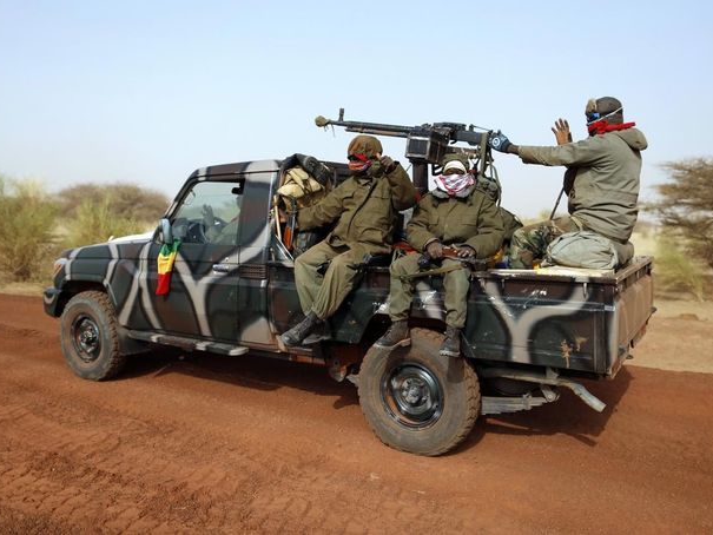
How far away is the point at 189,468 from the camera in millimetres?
4014

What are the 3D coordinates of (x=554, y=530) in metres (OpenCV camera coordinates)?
(1.05, 1.39, 3.29)

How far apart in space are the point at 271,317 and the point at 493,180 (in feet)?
6.97

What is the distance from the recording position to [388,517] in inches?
134

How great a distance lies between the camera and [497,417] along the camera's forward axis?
5.03m

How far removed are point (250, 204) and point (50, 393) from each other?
8.32 feet

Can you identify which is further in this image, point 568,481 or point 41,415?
point 41,415

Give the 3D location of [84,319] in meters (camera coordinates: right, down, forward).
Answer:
(-2.68, 0.52, 6.22)

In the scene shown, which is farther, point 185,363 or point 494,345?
point 185,363

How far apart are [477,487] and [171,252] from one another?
129 inches

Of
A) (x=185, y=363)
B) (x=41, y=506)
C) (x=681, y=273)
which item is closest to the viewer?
(x=41, y=506)

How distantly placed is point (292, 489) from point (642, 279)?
3060 millimetres

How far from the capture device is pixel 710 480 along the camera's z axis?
3.88 m

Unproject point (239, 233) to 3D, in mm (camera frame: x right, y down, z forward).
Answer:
(-962, -277, 5192)

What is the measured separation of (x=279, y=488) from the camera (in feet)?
12.3

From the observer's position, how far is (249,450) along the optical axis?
4.32 meters

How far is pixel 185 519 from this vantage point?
11.0 ft

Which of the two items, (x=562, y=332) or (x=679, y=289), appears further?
(x=679, y=289)

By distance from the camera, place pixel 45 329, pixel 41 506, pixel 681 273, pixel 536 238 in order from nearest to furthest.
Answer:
pixel 41 506 → pixel 536 238 → pixel 45 329 → pixel 681 273

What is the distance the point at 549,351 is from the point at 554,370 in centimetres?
25

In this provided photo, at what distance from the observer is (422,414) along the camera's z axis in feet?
14.2

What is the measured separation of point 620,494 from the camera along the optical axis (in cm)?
368

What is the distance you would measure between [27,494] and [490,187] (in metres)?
3.84
